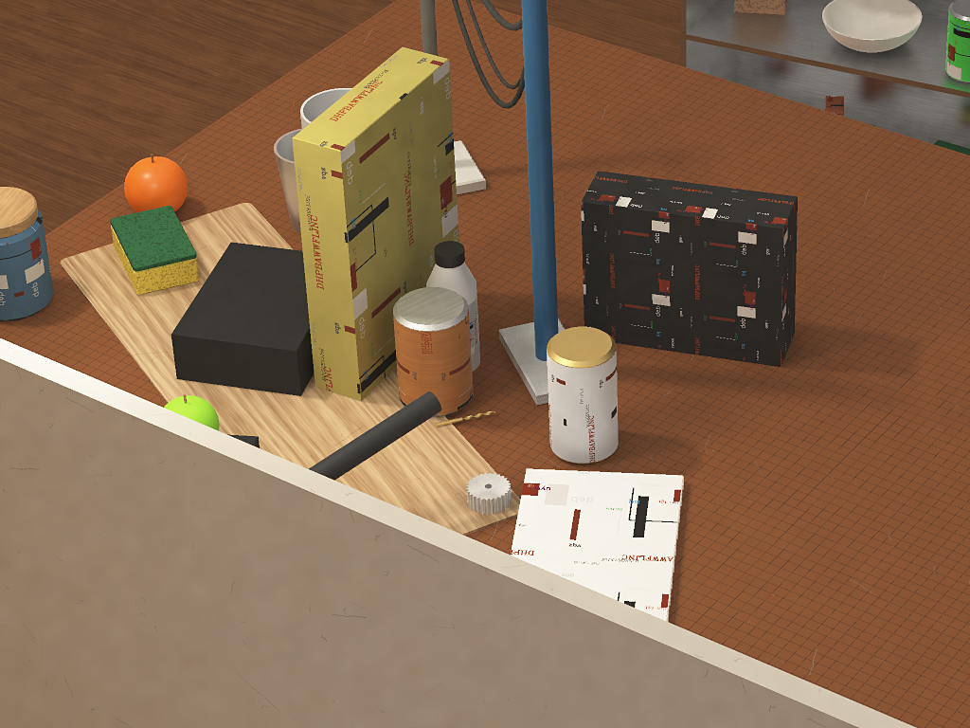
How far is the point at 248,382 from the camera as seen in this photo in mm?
2934

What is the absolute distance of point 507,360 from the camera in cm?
296.6

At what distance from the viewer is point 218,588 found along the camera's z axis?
2216 mm

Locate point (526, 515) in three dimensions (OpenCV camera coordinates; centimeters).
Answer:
(3.9, 14.2, 274.1)

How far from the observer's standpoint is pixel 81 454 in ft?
7.340

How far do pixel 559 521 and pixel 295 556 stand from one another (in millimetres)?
630

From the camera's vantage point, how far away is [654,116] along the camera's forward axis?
10.989ft

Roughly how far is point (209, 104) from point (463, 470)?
2548 millimetres

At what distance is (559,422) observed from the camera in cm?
279.6

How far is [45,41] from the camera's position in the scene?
5.472 m

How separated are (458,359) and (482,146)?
1.695 ft

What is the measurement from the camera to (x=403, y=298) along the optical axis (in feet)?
9.397

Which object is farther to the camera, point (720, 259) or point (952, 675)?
point (720, 259)

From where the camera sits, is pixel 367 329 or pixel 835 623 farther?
pixel 367 329

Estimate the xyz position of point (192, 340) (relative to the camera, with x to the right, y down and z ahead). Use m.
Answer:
(-0.292, -0.023, 2.923)

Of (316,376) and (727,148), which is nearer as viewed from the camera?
(316,376)

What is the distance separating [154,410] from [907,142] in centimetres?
134.7
